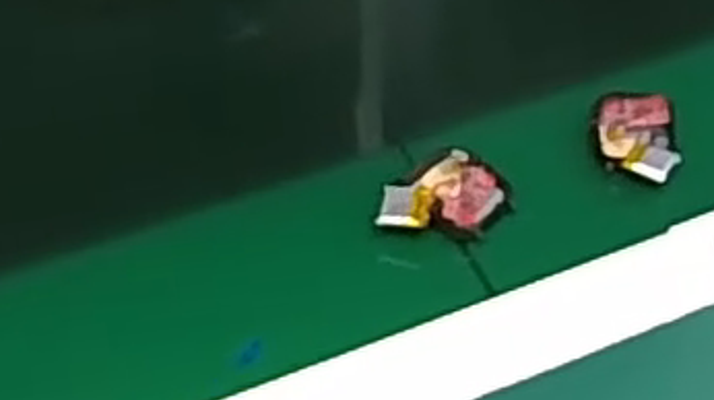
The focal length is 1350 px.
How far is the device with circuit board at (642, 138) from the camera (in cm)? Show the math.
Endpoints: (652, 93), (652, 184)
Actual size ≈ 4.2 cm
Size in pixels = 184 − 93 = 91 px
Distance = focal length × actual size / size in pixels = 1350 × 4.2 / 91 = 62.3 cm
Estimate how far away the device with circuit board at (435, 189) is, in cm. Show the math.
Endpoints: (381, 192), (510, 192)
Actual size ≈ 5.6 cm
Size in pixels = 510 − 381 = 129 px
Distance = focal length × actual size / size in pixels = 1350 × 5.6 / 129 = 58.6 cm
